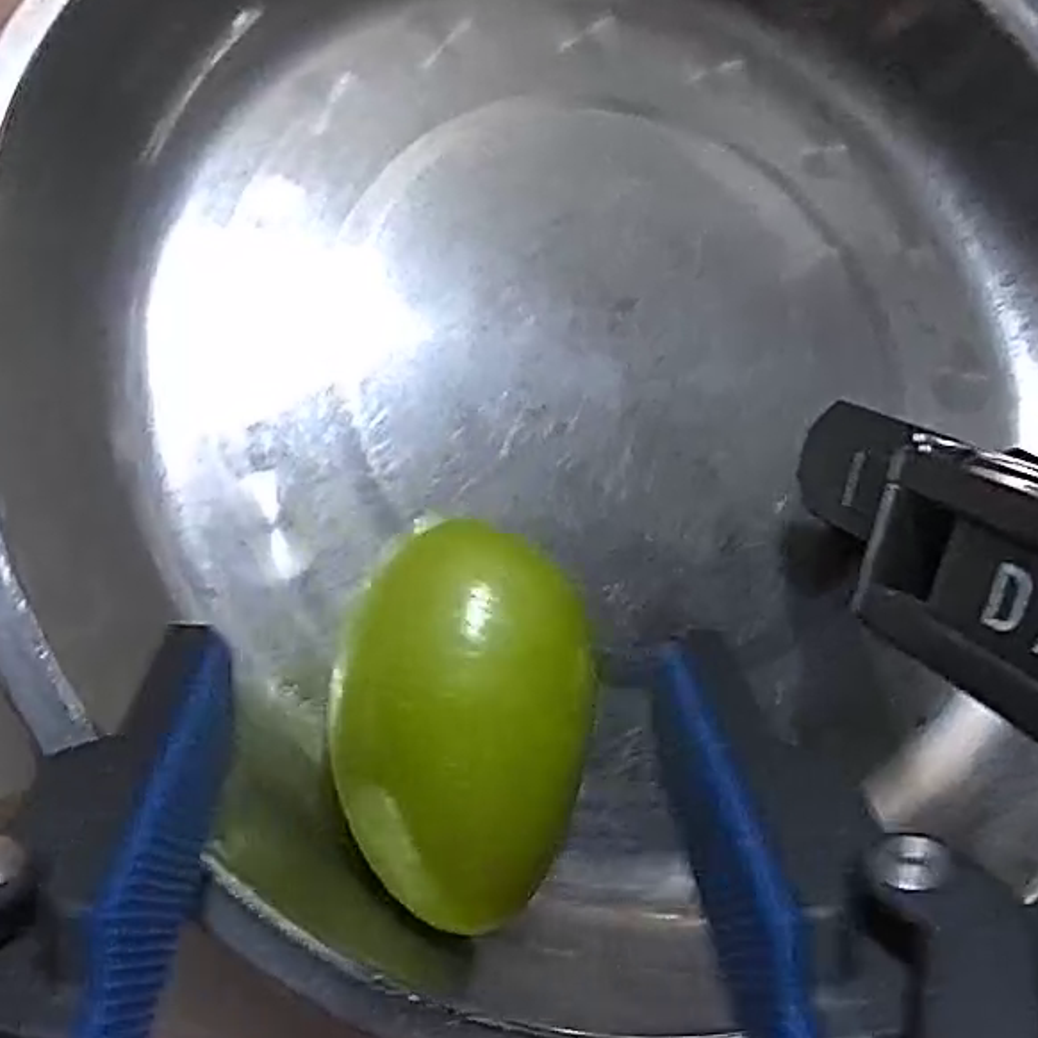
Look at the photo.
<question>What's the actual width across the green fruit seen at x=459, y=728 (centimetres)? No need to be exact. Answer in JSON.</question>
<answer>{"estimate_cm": 3}</answer>
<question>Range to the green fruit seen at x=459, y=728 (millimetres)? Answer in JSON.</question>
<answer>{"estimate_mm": 133}</answer>
